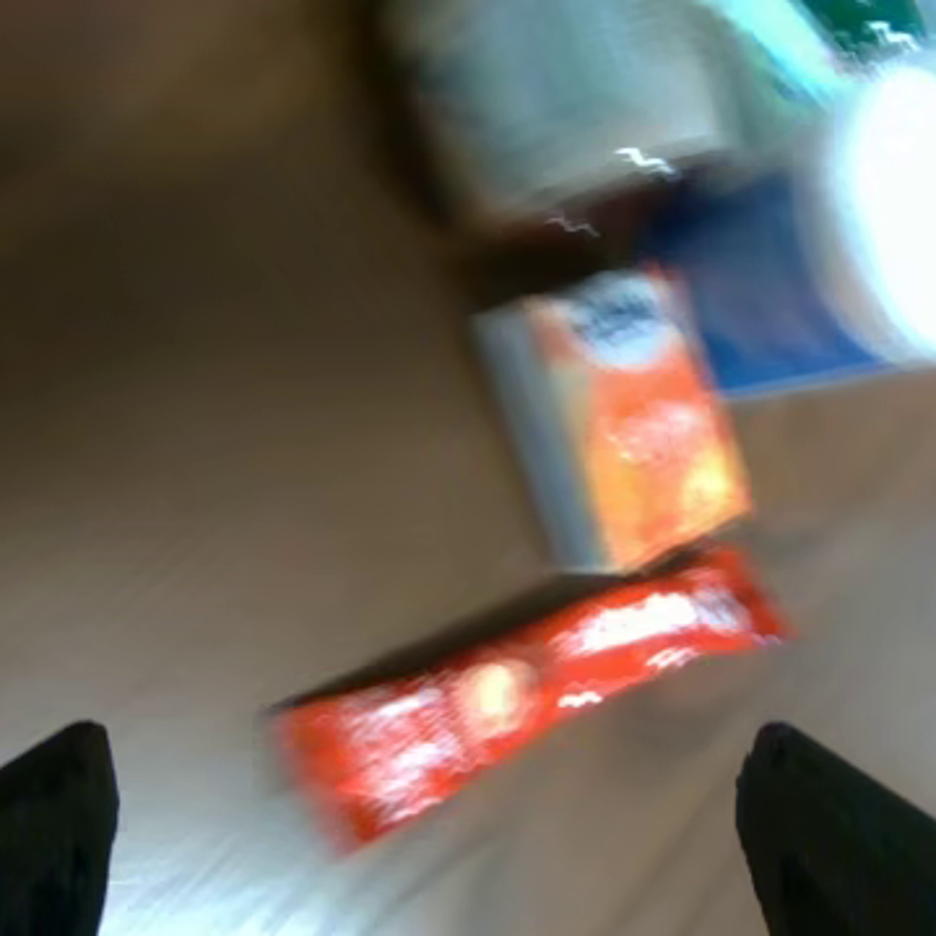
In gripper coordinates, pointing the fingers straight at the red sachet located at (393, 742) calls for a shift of 6 mm to the left and 69 mm down.
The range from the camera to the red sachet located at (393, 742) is 192 mm.
